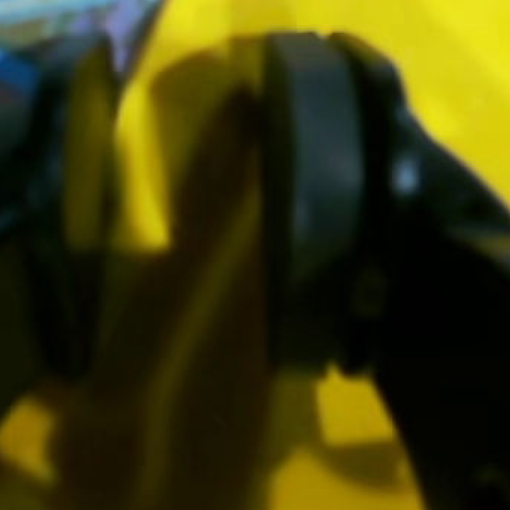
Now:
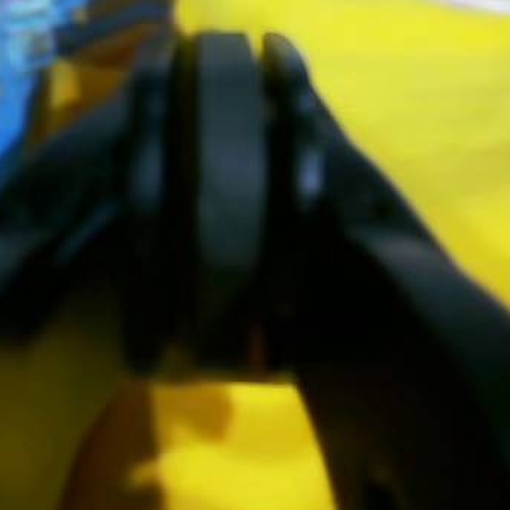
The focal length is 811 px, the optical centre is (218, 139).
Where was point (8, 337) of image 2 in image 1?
on the gripper
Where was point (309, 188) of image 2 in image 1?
on the gripper
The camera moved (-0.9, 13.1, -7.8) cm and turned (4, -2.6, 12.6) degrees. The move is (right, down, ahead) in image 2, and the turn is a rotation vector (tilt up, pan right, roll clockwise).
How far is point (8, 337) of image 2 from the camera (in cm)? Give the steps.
Match in image 1: it moves with the camera, so can't triangulate
Depth by eye ≈ 7.3 cm
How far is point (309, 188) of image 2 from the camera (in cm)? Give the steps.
Match in image 1: it moves with the camera, so can't triangulate
Depth by eye ≈ 9.1 cm
